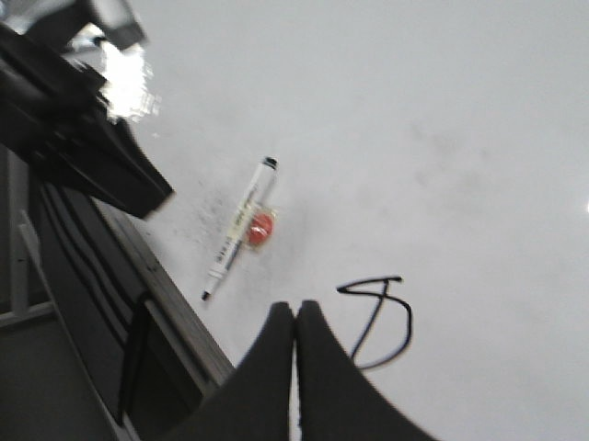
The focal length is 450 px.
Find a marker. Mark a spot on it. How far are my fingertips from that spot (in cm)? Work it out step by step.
Where the fingertips would meet: pixel (300, 333), depth: about 11.7 cm
Marker: pixel (262, 179), depth: about 41.1 cm
Ahead = object depth - fingertip depth = 41.1 - 11.7 = 29.4 cm
Right of the fingertips: about -3.3 cm
Down from the fingertips: about -6.1 cm
Total distance = sqrt(ahead^2 + right^2 + down^2) = sqrt(29.4^2 + (-3.3)^2 + (-6.1)^2) = 30.2 cm
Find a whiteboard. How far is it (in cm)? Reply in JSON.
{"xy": [424, 128], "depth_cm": 37.7}
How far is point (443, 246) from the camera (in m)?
0.34
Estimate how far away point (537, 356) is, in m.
0.28
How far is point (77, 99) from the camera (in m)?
0.26
